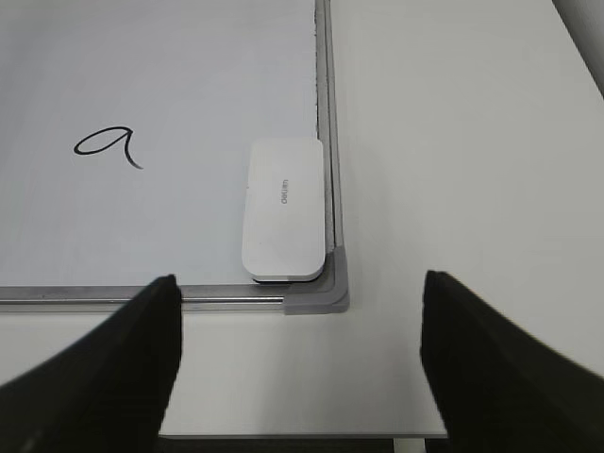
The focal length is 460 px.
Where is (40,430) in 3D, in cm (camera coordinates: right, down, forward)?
(-3.4, 2.9, 6.1)

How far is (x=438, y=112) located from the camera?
443mm

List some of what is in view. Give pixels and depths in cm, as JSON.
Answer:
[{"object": "blackboard", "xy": [151, 217], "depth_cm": 38.6}, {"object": "eraser", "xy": [282, 209], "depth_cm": 34.7}]

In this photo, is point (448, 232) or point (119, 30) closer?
point (448, 232)

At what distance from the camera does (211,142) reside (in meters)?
0.430

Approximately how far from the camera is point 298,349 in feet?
1.050

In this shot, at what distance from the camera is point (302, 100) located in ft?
1.496

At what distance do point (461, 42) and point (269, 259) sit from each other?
33.8 cm

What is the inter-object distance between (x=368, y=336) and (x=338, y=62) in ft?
0.981

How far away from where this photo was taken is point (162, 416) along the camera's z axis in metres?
0.108

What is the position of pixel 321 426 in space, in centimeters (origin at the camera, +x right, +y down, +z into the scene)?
(1.1, 13.6, 29.3)

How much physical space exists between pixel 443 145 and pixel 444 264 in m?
0.122

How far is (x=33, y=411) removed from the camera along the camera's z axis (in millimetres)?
66

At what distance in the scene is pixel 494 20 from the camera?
0.521 meters

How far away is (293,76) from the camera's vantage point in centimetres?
47.8

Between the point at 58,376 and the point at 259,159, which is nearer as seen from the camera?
the point at 58,376

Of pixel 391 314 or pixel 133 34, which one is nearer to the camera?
pixel 391 314

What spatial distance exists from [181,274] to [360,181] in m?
0.166
